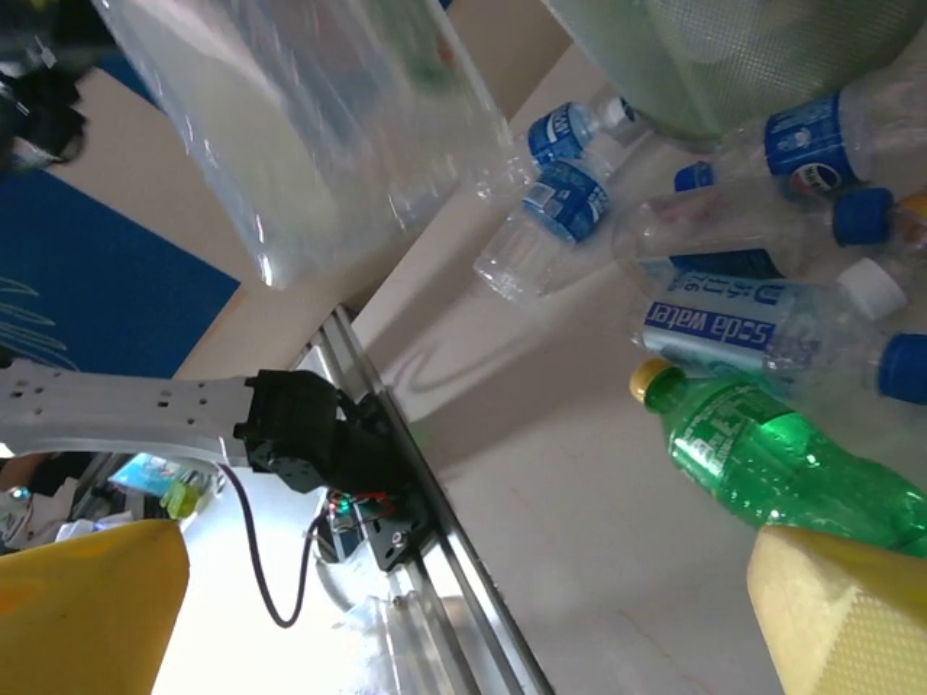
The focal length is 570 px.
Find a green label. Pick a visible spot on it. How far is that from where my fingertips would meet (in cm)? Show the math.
Where the fingertips would meet: pixel (468, 550), depth: about 9.4 cm
Green label: pixel (703, 448), depth: about 28.8 cm
Ahead = object depth - fingertip depth = 28.8 - 9.4 = 19.4 cm
Right of the fingertips: about 12.2 cm
Down from the fingertips: about 1.8 cm
Total distance = sqrt(ahead^2 + right^2 + down^2) = sqrt(19.4^2 + 12.2^2 + 1.8^2) = 23.0 cm
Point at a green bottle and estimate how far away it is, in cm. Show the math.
Position in the image: (761, 459)
Edge pixels: (745, 520), (807, 420)
Apparent span = sqrt((807 - 745)^2 + (520 - 420)^2) = 118 px
Physical span: about 5.7 cm
Distance = focal length * physical span / apparent span = 570 * 5.7 / 118 = 27.5 cm
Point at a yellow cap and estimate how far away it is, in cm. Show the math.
Position in the image: (652, 368)
Edge pixels: (632, 394), (661, 359)
Apparent span = sqrt((661 - 632)^2 + (394 - 359)^2) = 45 px
Physical span: about 2.7 cm
Distance = focal length * physical span / apparent span = 570 * 2.7 / 45 = 34.2 cm
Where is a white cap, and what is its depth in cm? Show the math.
Position in the image: (874, 290)
Edge pixels: (849, 267), (892, 310)
Apparent span = sqrt((892 - 849)^2 + (310 - 267)^2) = 61 px
Physical span: about 2.9 cm
Distance = focal length * physical span / apparent span = 570 * 2.9 / 61 = 27.1 cm
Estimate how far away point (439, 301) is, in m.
0.628
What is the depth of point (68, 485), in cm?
124.1
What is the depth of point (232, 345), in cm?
76.9
